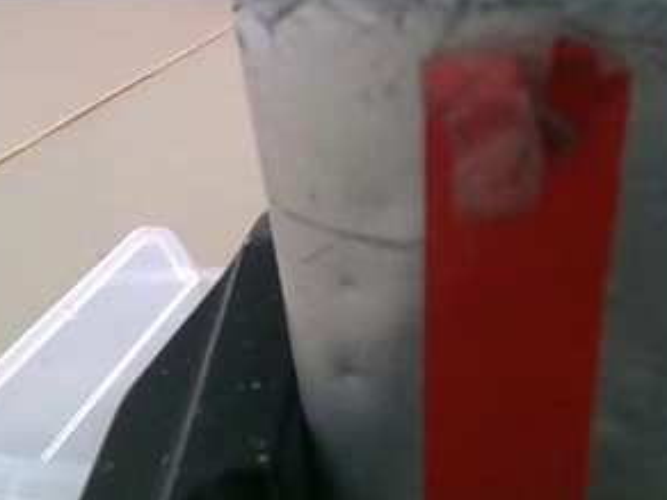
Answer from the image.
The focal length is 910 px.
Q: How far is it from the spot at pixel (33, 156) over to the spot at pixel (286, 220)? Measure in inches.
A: 15.9 in
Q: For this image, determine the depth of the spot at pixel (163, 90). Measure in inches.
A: 20.3 in
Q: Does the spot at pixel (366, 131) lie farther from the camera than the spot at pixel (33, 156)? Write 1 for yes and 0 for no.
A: 0
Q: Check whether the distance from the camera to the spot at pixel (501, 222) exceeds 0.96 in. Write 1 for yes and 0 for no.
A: 1
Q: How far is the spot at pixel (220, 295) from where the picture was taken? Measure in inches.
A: 2.9 in
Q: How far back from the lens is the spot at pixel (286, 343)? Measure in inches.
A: 2.7 in
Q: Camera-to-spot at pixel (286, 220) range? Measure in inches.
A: 2.4 in
